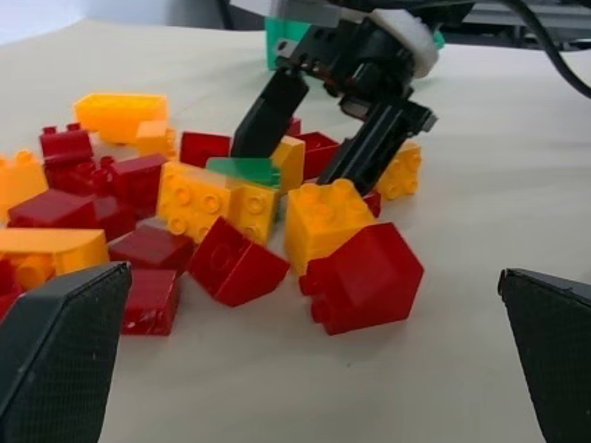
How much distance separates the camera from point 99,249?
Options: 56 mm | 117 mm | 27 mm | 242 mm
242 mm

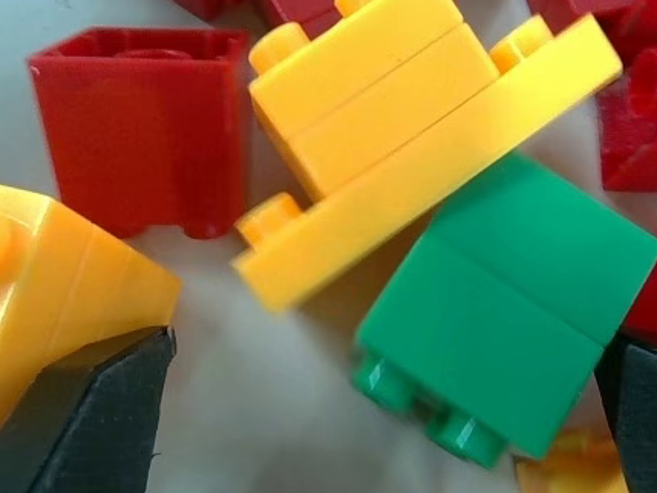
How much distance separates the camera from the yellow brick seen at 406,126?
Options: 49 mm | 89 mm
89 mm

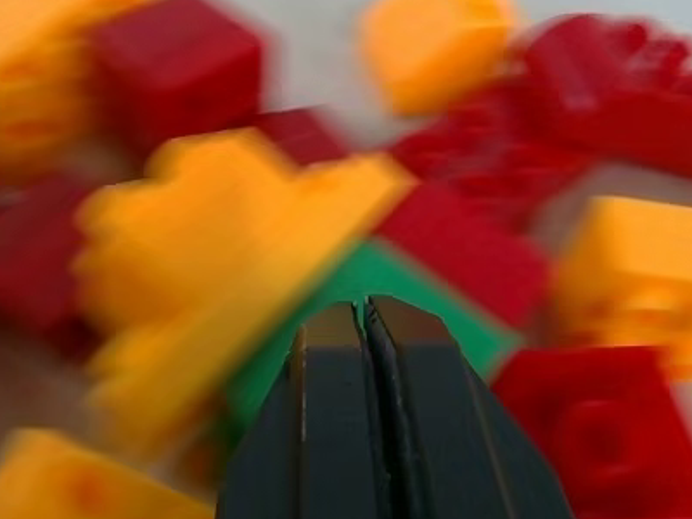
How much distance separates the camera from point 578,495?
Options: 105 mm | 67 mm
105 mm

